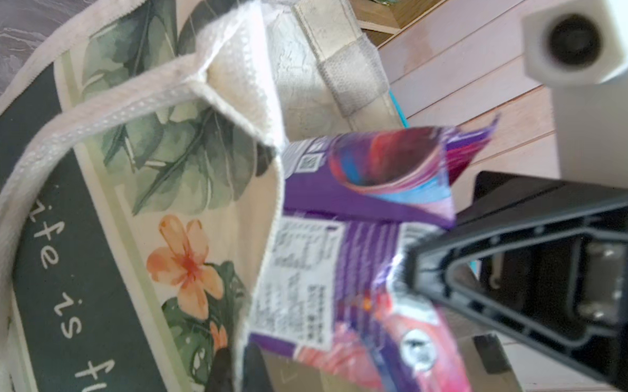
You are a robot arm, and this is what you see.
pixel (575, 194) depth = 6 inches
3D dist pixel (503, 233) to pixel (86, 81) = 7 inches
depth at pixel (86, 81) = 5 inches
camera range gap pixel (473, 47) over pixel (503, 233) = 19 inches
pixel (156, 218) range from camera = 5 inches
